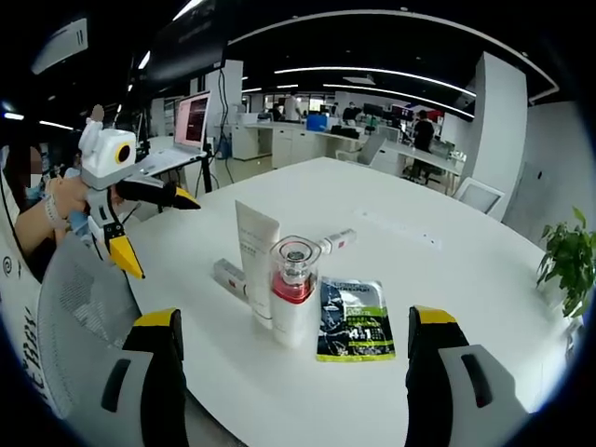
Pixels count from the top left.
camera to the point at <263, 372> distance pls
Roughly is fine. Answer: 20 centimeters
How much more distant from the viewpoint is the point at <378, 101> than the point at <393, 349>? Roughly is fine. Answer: 437 centimeters
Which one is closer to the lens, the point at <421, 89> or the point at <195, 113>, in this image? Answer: The point at <195, 113>
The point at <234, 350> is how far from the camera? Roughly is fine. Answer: 22 centimeters
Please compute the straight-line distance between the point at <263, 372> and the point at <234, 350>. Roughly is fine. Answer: 5 centimeters
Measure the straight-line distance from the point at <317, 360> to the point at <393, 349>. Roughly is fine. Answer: 12 centimeters
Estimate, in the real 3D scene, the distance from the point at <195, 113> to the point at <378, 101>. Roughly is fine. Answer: 582 centimeters
